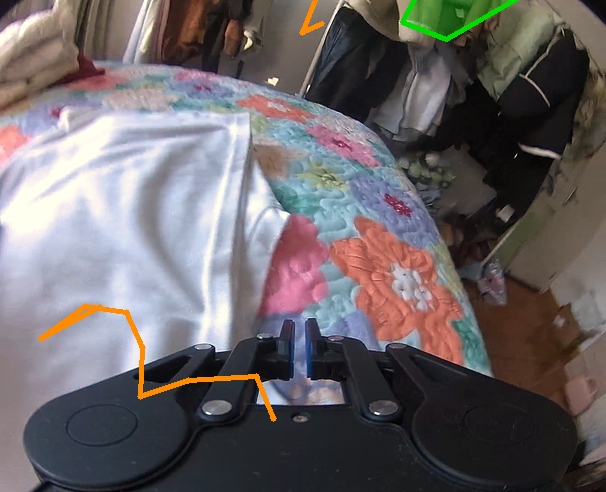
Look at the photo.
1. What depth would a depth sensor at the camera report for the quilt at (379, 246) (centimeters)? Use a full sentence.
The distance from the camera to the quilt at (379, 246) is 29.9 cm.
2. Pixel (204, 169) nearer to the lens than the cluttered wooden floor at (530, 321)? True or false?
true
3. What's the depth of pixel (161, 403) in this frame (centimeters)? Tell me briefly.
The distance between the lens and pixel (161, 403) is 5.4 cm.
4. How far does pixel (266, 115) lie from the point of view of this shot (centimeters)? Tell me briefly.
Pixel (266, 115) is at a depth of 49.5 cm.
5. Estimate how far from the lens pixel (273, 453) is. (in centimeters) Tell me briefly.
Pixel (273, 453) is at a depth of 4.5 cm.
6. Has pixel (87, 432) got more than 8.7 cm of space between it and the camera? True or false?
false
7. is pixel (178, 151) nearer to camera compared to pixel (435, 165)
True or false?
true
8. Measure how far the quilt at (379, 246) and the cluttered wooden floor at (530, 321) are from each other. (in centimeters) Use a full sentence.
The quilt at (379, 246) and the cluttered wooden floor at (530, 321) sit about 228.9 cm from each other.
